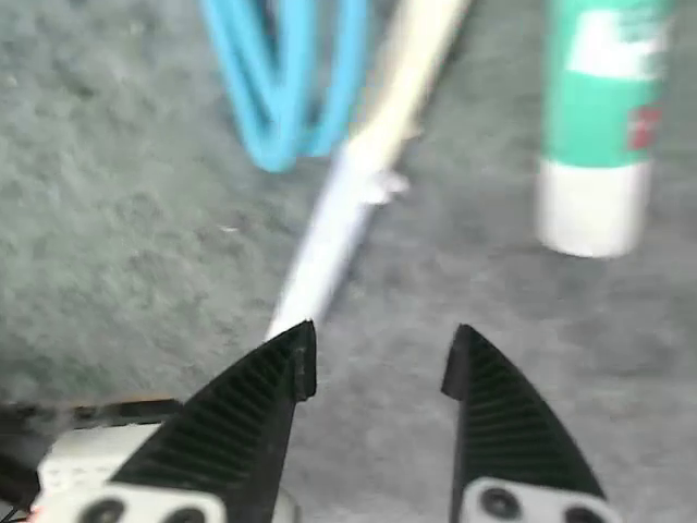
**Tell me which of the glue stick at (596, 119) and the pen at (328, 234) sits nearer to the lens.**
The nearer one is the glue stick.

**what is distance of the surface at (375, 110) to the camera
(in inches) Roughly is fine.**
Maybe 4 inches.

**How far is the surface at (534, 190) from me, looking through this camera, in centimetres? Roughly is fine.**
Maybe 13 centimetres.

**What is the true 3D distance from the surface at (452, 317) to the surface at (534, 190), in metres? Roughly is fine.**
0.05 metres or so.

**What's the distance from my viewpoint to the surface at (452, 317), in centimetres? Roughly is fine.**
It's roughly 15 centimetres from the lens.

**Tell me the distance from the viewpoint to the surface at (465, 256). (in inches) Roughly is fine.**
It's roughly 5 inches from the lens.

